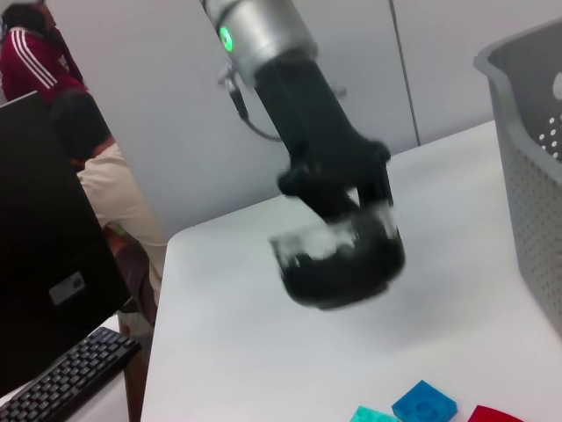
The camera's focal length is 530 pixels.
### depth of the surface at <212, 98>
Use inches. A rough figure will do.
approx. 27 inches

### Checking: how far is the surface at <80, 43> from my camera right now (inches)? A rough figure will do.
approx. 25 inches

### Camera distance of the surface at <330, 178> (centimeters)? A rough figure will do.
approx. 37 centimeters

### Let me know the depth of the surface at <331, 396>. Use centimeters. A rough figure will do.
approx. 41 centimeters

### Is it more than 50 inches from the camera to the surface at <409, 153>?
no

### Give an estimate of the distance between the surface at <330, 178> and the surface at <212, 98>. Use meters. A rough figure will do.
approx. 0.37 meters

